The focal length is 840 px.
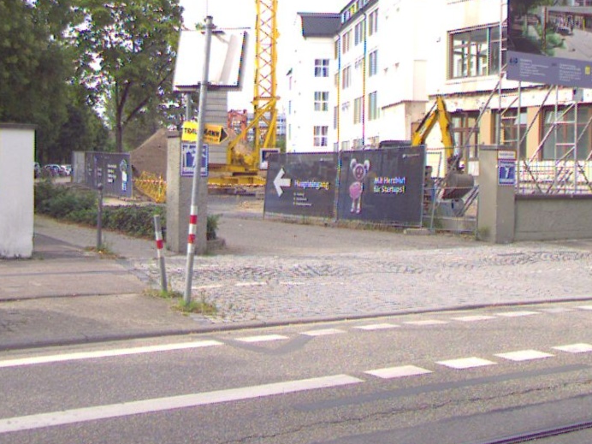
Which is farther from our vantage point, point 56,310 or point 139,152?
point 139,152

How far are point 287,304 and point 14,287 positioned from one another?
3.10 meters

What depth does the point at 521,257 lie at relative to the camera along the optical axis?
50.3ft

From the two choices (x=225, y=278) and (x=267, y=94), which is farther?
(x=267, y=94)

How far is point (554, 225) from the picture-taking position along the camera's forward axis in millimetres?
19628

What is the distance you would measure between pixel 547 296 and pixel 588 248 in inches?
236

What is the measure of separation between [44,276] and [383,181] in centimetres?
1213

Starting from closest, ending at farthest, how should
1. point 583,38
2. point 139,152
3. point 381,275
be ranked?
point 381,275
point 583,38
point 139,152

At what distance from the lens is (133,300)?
29.8 ft

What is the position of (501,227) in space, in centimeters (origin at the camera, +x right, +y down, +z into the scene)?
(425, 9, 1845)

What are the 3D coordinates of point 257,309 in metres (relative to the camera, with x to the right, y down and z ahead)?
(-0.44, 0.90, 9.15)

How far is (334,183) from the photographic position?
22.8 meters

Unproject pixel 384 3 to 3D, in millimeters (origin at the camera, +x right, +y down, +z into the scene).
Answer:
(6387, -15525, 62711)

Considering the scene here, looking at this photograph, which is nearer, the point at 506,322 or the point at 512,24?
the point at 506,322

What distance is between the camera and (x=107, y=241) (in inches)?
543

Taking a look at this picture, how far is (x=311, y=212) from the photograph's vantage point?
77.3 feet

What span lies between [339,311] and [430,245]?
21.6 feet

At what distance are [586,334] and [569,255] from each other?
310 inches

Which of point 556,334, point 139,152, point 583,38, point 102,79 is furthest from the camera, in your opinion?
point 139,152

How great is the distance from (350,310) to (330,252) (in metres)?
4.70

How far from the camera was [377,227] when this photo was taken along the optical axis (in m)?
19.9

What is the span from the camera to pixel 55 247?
12683 mm

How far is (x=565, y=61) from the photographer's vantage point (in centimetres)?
2042
